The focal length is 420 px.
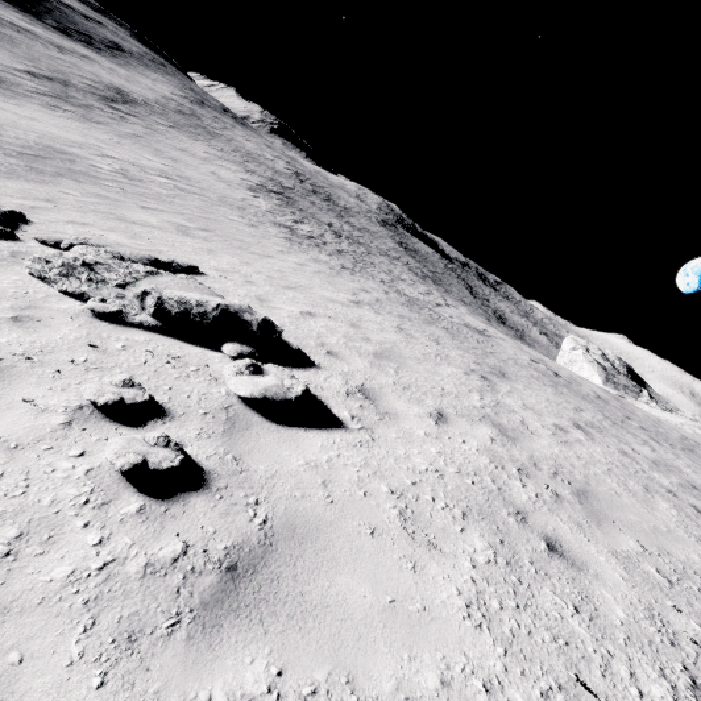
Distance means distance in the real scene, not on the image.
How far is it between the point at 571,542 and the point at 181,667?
359 cm

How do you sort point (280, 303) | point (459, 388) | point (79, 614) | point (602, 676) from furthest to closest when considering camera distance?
point (280, 303) → point (459, 388) → point (602, 676) → point (79, 614)

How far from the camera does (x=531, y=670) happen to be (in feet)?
8.69

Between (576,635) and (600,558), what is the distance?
4.08 ft

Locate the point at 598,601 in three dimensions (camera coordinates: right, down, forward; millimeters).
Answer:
(1955, 1976, 3455)

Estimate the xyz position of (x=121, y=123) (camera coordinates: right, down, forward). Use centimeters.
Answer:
(-1902, -1891, 3389)

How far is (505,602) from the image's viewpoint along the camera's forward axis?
122 inches

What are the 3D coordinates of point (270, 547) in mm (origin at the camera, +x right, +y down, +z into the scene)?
(-535, 1307, 2830)

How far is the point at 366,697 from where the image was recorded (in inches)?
85.2

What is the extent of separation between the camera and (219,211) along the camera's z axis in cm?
2109

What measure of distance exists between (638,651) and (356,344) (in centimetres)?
579

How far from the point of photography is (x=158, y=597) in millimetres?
2263

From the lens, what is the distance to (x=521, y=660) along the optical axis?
2.68 metres

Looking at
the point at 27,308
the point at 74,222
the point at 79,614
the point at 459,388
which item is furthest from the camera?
the point at 74,222

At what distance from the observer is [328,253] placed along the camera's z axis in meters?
24.3

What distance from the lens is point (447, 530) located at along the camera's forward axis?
3643 mm

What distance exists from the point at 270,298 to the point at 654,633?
797 centimetres

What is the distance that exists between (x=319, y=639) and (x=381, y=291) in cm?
1654

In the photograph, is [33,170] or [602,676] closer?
[602,676]

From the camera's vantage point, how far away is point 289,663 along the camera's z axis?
7.16 feet

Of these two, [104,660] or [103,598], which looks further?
[103,598]

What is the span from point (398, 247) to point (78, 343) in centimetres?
6539

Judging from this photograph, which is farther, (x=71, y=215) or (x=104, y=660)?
(x=71, y=215)
